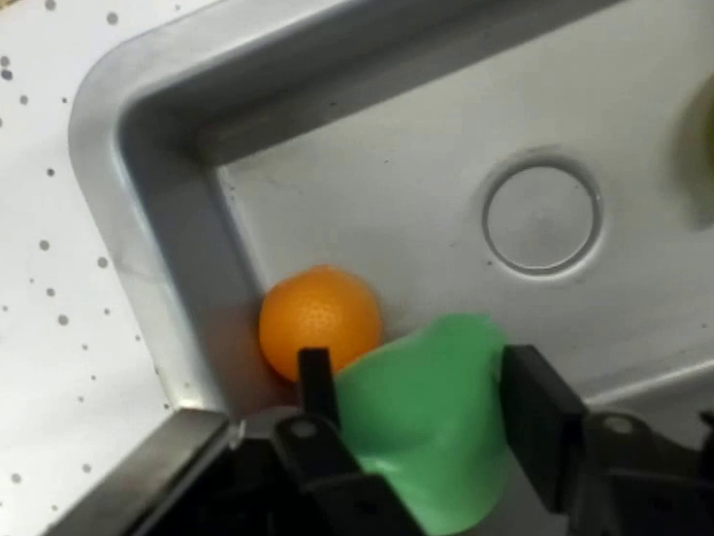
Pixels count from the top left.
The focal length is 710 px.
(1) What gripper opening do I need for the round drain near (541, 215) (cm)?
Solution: around 3.7 cm
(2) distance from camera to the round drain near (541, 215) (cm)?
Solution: around 23.3 cm
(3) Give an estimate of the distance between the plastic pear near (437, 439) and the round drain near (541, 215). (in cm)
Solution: around 12.2 cm
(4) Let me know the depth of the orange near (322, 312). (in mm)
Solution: around 216 mm
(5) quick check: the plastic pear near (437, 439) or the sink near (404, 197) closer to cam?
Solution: the plastic pear
